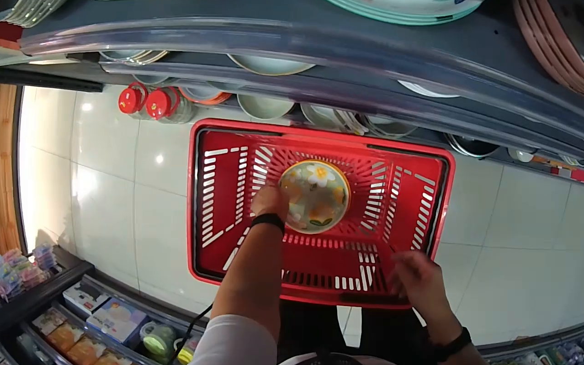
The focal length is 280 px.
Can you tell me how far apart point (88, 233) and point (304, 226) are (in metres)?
1.68

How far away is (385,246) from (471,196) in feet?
2.85

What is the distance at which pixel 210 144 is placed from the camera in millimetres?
530

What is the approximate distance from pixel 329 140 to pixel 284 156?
0.912 ft

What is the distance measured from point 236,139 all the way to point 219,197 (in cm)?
14.0

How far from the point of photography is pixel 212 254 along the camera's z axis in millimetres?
581

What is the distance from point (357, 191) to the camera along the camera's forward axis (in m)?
0.73

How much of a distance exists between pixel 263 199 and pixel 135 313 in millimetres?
1359

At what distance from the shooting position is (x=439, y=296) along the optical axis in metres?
0.35

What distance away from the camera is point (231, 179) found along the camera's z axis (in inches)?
25.57

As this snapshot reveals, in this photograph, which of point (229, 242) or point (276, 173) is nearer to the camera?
point (229, 242)

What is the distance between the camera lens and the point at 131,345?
117.7 centimetres

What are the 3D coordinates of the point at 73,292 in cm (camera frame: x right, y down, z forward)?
(-137.8, 72.3, 127.0)

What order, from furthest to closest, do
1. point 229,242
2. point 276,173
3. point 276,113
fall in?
1. point 276,113
2. point 276,173
3. point 229,242

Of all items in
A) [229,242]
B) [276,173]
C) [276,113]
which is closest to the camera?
[229,242]

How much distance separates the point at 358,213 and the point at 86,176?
167.5cm

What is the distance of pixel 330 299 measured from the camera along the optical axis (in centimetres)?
50.4

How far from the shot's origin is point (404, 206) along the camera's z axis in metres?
0.59

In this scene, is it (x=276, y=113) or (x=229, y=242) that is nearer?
(x=229, y=242)

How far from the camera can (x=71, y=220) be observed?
1580 mm

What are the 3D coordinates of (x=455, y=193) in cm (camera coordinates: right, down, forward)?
(86.3, 7.4, 131.5)

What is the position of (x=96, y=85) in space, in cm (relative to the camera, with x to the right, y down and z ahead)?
(-120.9, -55.5, 133.8)
